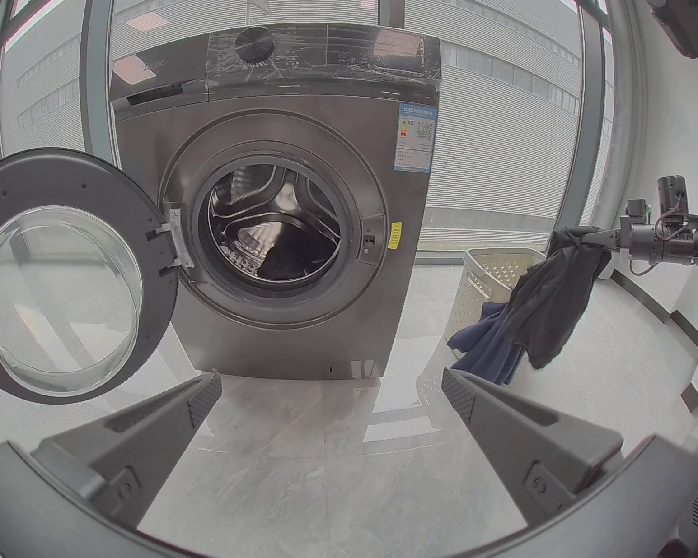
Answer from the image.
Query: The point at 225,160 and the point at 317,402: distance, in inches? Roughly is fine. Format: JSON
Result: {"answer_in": 25}
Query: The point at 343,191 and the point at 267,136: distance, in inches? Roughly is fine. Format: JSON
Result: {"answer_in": 6}
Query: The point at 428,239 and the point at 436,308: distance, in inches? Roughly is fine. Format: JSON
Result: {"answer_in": 20}
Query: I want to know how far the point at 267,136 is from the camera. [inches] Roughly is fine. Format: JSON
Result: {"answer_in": 13}
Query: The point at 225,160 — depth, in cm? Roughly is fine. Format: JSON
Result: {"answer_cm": 33}
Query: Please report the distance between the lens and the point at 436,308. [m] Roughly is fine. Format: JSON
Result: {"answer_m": 1.03}
